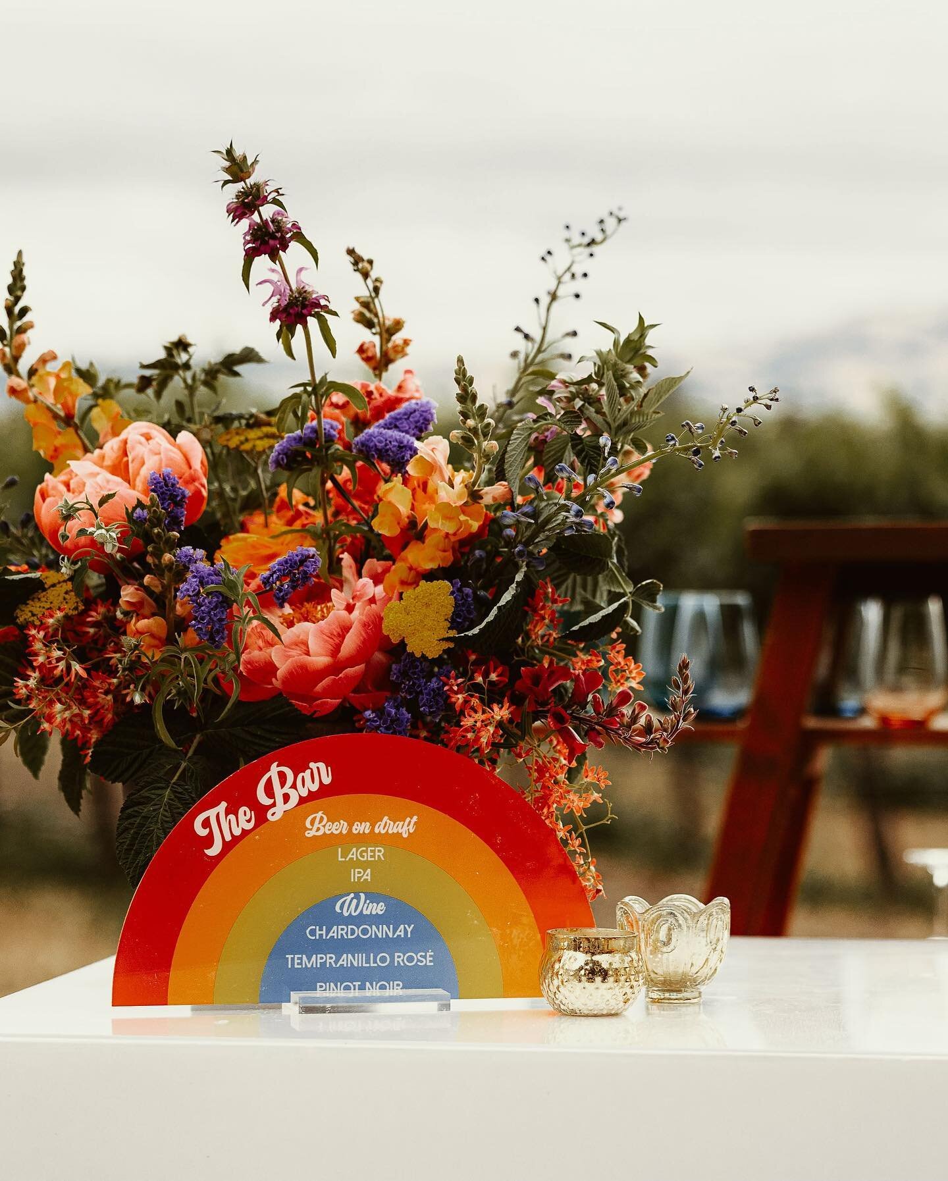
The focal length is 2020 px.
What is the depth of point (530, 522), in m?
1.330
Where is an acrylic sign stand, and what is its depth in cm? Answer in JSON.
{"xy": [346, 883], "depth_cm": 131.2}
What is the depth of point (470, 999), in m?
1.317
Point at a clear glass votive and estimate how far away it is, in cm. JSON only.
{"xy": [678, 943], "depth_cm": 132.4}
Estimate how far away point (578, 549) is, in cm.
134.4
